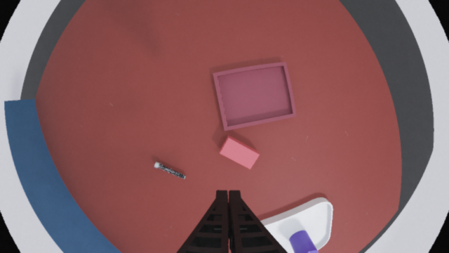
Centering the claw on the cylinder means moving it 19.5 centimeters right and 25.2 centimeters down.
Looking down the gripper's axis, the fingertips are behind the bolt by 16.7 centimeters.
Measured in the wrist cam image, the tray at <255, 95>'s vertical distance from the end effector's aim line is 9.3 centimeters up.
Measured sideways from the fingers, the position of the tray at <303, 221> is 20.5 centimeters right.
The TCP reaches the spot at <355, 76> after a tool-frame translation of 31.5 centimeters right, 15.8 centimeters up and 16.2 centimeters forward.
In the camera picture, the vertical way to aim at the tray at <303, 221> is down.
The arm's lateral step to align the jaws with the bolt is 11.2 centimeters left.
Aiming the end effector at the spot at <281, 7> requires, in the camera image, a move up.
